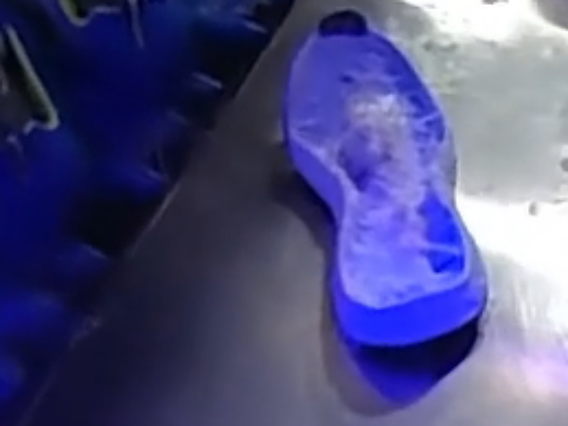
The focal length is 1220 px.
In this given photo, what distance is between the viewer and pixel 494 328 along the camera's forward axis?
19.90 inches

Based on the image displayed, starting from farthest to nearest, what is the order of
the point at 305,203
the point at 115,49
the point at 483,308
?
the point at 115,49 > the point at 305,203 > the point at 483,308

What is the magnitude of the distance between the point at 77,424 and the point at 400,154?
191 mm

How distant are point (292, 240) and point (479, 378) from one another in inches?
4.30

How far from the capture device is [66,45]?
2.231 feet

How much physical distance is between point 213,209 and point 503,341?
15.0cm

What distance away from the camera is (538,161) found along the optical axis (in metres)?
0.58

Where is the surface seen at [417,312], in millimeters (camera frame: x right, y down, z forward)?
(54, 40, 489)

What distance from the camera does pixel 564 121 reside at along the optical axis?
0.59 m

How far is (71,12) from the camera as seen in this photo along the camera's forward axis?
26.58 inches

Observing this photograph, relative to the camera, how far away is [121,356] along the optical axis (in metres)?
0.52

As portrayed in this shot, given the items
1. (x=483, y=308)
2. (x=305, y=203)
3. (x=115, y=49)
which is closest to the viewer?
(x=483, y=308)

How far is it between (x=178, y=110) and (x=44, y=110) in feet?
0.32

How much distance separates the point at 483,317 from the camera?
19.89 inches

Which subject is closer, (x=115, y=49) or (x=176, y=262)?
(x=176, y=262)

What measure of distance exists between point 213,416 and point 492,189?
16.7 cm

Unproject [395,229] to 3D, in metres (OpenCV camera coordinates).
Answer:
(0.050, 0.007, 0.537)

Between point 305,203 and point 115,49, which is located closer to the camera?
point 305,203

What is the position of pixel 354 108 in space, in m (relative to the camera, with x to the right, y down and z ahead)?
(0.034, -0.051, 0.593)

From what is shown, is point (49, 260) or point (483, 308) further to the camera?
point (49, 260)

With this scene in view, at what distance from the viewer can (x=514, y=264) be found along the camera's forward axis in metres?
0.52

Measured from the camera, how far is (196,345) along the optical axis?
0.52 metres

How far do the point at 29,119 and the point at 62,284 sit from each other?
79 mm
